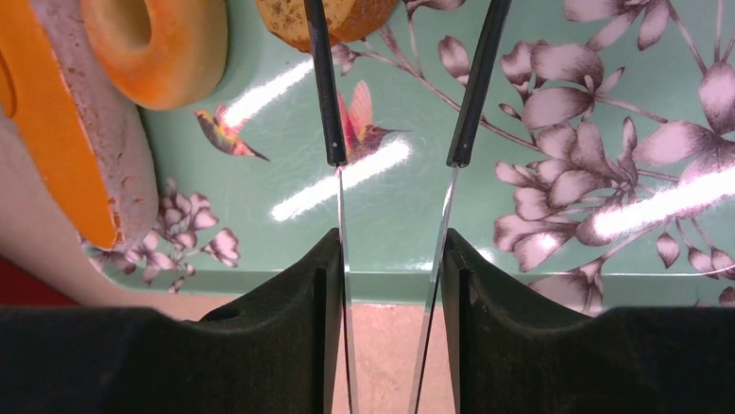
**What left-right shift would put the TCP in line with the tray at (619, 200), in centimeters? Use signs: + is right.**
10.8

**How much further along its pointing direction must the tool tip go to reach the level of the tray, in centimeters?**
3.8

